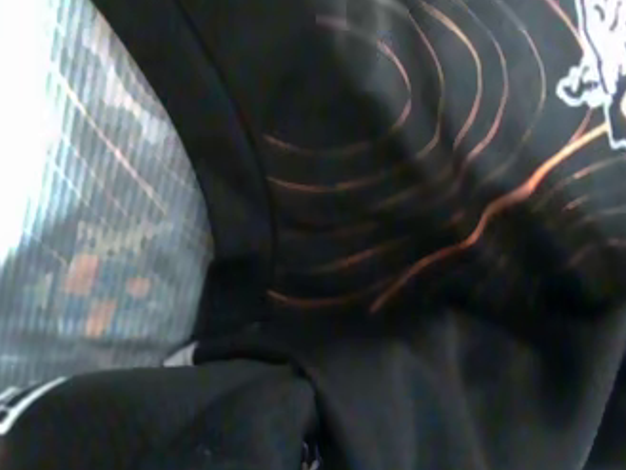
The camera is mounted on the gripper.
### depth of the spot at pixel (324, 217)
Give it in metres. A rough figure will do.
about 0.17 metres

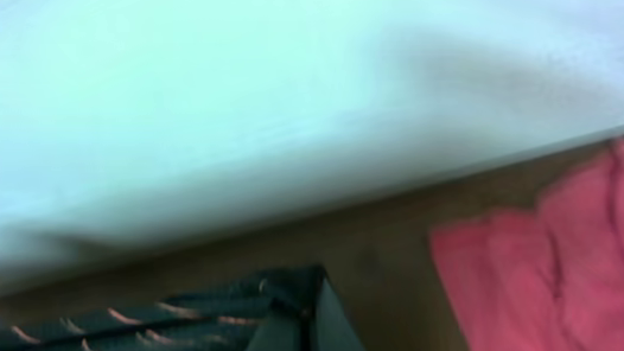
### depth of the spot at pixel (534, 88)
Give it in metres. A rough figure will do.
about 0.36 metres

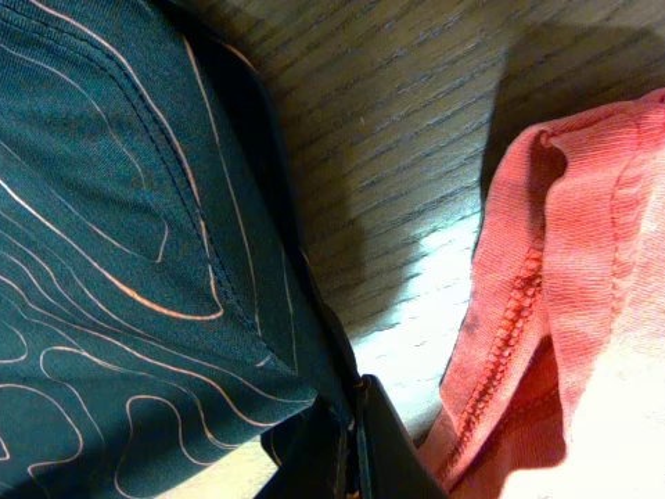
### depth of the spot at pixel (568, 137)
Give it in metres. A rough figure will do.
about 0.08 metres

